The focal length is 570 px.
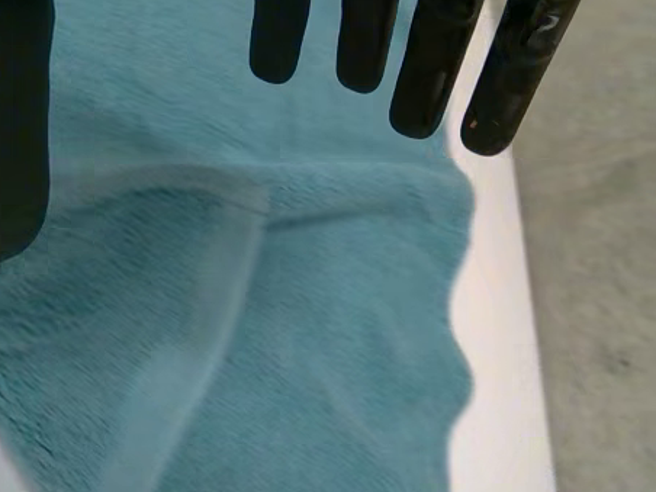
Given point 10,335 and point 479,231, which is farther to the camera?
point 479,231

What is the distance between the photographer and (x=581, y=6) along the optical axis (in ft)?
2.233

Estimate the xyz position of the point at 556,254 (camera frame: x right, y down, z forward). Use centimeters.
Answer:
(24.3, 0.9, 63.5)

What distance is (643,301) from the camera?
57.6 cm

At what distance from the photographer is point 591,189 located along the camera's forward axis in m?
0.628

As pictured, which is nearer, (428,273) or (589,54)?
(428,273)

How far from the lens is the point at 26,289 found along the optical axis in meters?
0.195

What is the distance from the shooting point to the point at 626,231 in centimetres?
59.8

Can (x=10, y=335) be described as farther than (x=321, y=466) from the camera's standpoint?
No

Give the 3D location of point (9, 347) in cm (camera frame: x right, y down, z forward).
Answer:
(-11.0, 3.5, 18.9)

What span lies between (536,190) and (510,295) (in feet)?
0.474

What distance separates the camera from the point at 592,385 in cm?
58.5

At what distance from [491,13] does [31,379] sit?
71.6 centimetres

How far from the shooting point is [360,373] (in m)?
0.343

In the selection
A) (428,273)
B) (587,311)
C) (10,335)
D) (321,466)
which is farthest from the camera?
(587,311)

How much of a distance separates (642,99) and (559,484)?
0.398m

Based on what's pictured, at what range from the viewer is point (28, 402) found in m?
0.191

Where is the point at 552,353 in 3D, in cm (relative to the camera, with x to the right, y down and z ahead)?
(22.9, 11.0, 61.5)

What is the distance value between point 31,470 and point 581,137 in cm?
62.6

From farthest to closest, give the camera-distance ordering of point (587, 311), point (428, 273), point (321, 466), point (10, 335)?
point (587, 311), point (428, 273), point (321, 466), point (10, 335)

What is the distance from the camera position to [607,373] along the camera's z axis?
580 millimetres

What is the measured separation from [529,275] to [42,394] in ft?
1.817

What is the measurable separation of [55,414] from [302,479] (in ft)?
0.436
